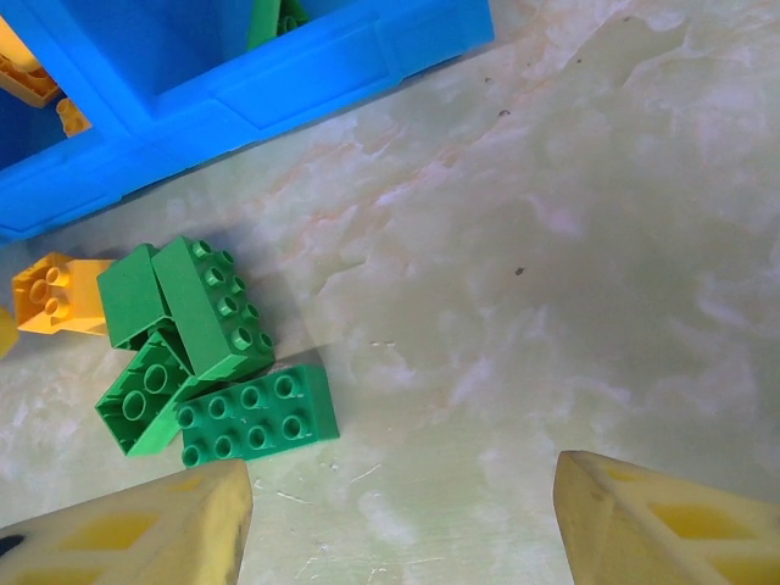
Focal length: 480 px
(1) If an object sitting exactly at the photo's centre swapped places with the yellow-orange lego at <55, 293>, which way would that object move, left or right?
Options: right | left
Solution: left
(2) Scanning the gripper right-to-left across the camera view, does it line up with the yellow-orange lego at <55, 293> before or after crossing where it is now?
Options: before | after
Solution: after
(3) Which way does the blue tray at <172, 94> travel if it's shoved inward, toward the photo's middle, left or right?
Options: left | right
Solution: right
